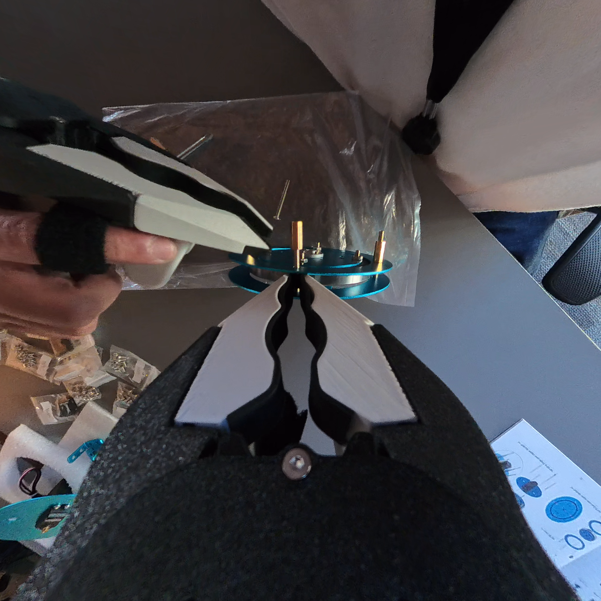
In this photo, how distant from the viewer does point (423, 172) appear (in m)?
0.227

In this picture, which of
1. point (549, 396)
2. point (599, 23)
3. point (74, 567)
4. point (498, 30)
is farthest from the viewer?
point (549, 396)

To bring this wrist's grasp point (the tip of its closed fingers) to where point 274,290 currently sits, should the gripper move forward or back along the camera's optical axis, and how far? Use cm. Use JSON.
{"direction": "back", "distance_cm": 3.7}

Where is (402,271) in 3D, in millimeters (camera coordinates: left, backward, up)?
(-100, -249, 29)

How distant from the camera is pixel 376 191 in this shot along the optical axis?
23.3 cm

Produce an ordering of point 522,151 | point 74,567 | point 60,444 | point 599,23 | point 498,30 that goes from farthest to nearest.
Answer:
point 60,444
point 522,151
point 498,30
point 599,23
point 74,567

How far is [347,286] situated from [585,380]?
30.7 centimetres

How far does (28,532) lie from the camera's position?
1.058ft

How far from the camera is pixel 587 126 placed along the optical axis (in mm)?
121

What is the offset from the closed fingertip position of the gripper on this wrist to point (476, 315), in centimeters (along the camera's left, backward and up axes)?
(-17.9, -10.3, -3.0)

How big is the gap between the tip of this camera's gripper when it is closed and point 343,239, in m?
0.111

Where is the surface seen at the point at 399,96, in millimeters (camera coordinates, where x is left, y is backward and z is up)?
(-76, -193, 156)

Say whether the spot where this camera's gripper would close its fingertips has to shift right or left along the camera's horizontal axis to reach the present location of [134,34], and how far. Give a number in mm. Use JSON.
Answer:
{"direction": "left", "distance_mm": 142}

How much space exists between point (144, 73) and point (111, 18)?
0.148 feet

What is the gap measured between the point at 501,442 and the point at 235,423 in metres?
0.356

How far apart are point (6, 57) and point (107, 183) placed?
0.932 feet

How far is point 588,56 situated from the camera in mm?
102

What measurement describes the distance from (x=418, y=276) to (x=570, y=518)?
0.357m

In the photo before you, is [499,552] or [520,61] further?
[520,61]

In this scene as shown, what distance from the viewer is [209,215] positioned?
12.0 centimetres

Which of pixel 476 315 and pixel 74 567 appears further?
pixel 476 315

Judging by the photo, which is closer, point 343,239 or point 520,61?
point 520,61

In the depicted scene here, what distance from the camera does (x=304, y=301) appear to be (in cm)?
13.0

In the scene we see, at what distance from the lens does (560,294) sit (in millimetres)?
355

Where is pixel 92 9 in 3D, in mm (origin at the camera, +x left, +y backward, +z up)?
(175, -213, 245)

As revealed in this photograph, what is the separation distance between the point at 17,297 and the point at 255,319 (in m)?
0.125

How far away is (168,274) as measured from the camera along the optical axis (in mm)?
138
